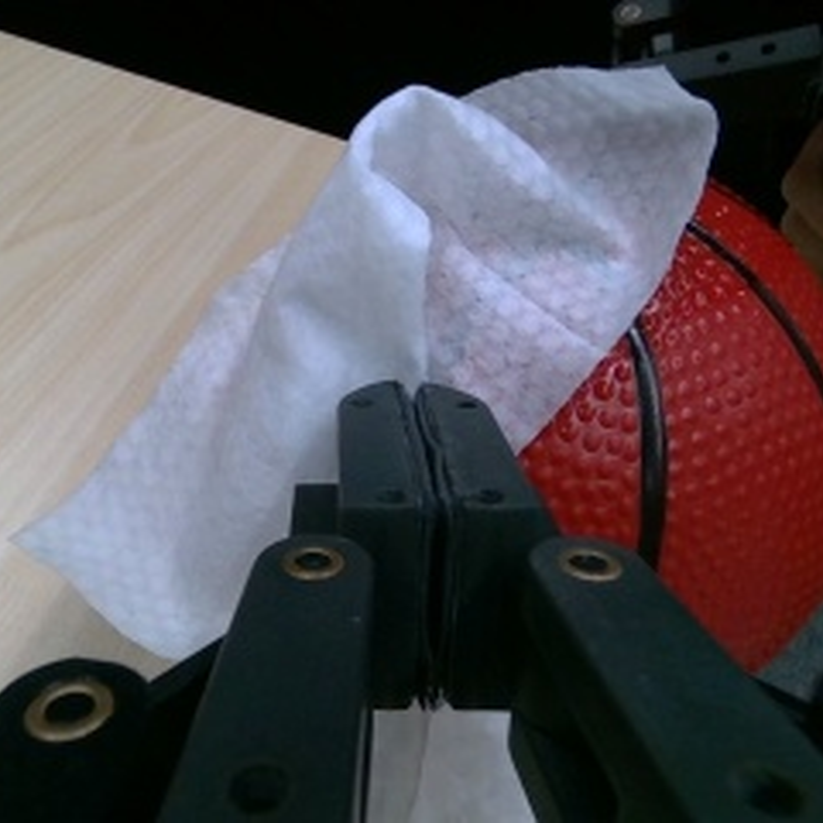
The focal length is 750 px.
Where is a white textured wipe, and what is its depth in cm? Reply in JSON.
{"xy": [464, 269], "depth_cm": 11.8}
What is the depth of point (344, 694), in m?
0.054
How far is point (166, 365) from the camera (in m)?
0.246
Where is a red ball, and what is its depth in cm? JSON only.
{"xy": [690, 461], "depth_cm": 11.7}
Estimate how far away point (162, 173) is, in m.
0.316
